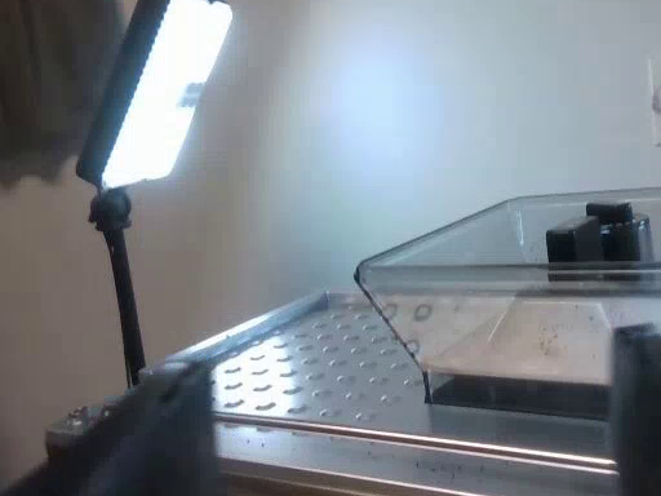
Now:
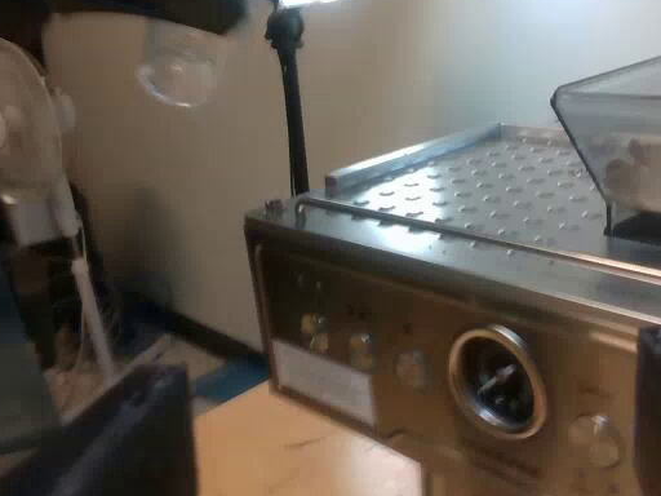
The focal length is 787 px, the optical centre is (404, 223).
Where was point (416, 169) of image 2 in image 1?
[239, 352]
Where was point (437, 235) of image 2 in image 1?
[253, 428]
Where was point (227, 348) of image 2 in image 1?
out of view
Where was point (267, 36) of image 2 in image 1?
[91, 220]
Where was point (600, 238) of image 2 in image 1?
[422, 407]
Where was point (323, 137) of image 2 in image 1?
[163, 314]
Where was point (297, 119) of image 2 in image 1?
[128, 301]
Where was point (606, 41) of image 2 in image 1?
[433, 197]
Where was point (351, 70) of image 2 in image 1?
[188, 243]
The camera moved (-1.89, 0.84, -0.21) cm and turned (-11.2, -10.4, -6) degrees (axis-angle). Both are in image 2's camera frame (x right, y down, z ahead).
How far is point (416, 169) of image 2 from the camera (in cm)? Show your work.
Same point in image 1: (239, 352)
Lens distortion: small
Without the rotation = (239, 352) rotated by (11.2, 10.4, 6) degrees = (381, 186)
Shift in x = 381 - 416 = -35 px
Pixels from centre = 381 - 404 = -23 px
Depth = (focal length * move right - pixels from centre * move ahead) / shift = (787 * (-1.89) - (-23) * (-0.21)) / (-35) = (-1487.43 - 4.83) / (-35) = -1492.26 / (-35) = 42.6 cm
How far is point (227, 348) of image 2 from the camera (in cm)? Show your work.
Same point in image 1: out of view, so can't triangulate
Depth by eye ≈ 237.4 cm
